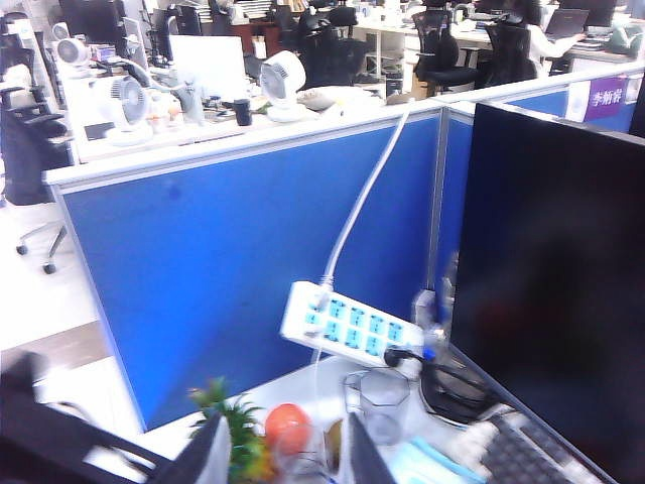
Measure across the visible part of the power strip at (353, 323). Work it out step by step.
Actual span ~ 9.7 cm
Opposite edges: (342, 355), (361, 303)
Apparent span = sqrt((361 - 342)**2 + (355 - 303)**2) = 55 px
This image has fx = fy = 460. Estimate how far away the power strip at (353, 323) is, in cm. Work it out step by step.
Distance = focal length * actual span / apparent span = 460 * 9.7 / 55 = 81.1 cm
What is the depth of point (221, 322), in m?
0.74
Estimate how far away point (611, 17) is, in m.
3.60
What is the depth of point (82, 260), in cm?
59.0
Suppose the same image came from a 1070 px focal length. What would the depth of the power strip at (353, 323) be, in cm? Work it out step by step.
Distance = focal length * actual span / apparent span = 1070 * 9.7 / 55 = 188.7 cm
